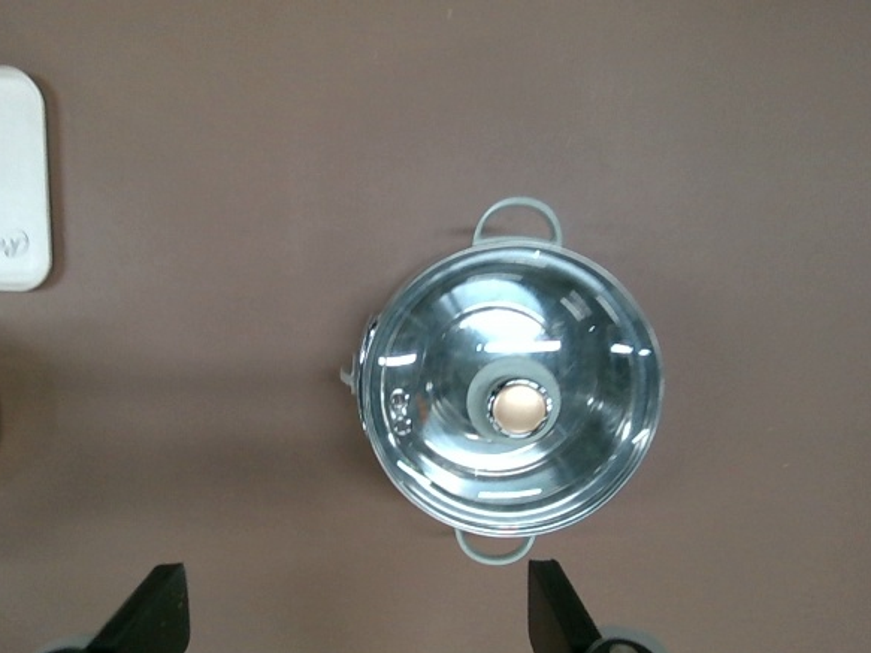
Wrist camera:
The vertical component of the pot at column 504, row 380's offset from the gripper axis, in the wrist image, is 15 mm up.
Horizontally, the pot at column 504, row 380 is offset from the gripper to the right.
Looking down the gripper's axis, the fingertips are behind the pot at column 504, row 380 by 262 mm.
